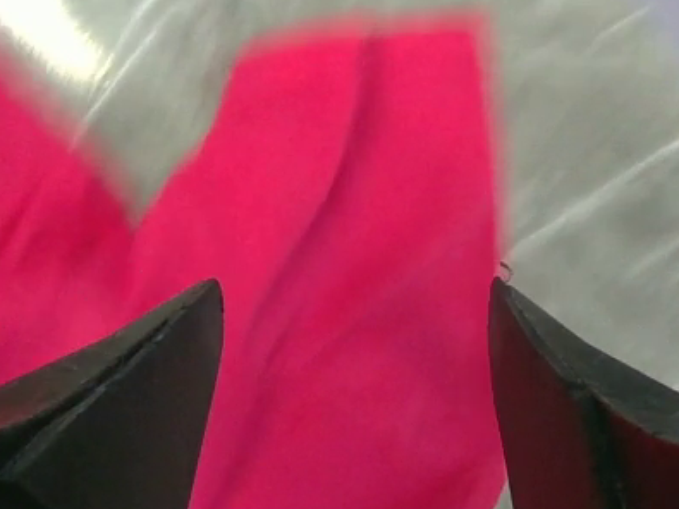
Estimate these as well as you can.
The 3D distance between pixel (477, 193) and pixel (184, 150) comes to 12 centimetres.
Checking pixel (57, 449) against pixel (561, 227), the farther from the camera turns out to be pixel (561, 227).
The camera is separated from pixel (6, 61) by 25 centimetres.
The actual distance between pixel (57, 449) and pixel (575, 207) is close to 28 centimetres.
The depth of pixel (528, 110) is 30 centimetres.
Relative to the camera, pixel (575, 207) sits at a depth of 31 centimetres.
